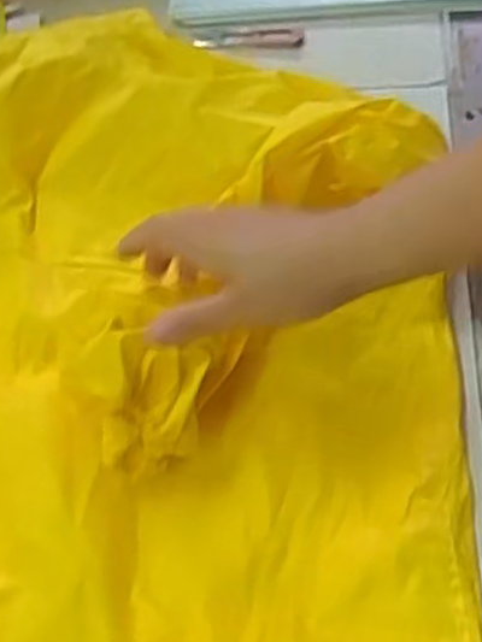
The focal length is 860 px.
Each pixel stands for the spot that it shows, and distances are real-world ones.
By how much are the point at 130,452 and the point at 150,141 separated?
10.11 inches

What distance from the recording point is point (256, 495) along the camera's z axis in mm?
518

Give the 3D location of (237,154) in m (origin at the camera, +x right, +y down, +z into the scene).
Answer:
(-0.003, -0.125, 0.650)

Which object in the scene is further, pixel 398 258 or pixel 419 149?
pixel 419 149

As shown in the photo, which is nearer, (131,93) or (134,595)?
(134,595)

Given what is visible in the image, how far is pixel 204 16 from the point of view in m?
0.792

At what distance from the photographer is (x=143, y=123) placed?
66.3cm

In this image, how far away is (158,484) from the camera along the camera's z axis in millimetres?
522

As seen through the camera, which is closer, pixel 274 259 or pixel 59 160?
pixel 274 259

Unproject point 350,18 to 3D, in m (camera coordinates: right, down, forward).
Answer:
(0.099, -0.275, 0.794)

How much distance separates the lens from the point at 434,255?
0.434 metres

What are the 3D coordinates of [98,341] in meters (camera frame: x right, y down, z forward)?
(-0.080, 0.011, 0.480)

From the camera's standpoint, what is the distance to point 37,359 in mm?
581

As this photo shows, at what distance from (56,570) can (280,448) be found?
15.2 cm

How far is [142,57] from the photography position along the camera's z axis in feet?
2.261

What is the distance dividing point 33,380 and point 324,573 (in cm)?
22.7

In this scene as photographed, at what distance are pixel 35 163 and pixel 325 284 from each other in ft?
1.022

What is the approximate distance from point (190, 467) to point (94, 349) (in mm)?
103

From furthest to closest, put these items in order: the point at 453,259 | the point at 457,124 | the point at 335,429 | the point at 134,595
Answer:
the point at 457,124 > the point at 335,429 > the point at 134,595 > the point at 453,259

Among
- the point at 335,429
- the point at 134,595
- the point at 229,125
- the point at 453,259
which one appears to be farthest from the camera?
the point at 229,125

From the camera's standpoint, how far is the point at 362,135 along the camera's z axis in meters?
0.563

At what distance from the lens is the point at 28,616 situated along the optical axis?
0.473 meters
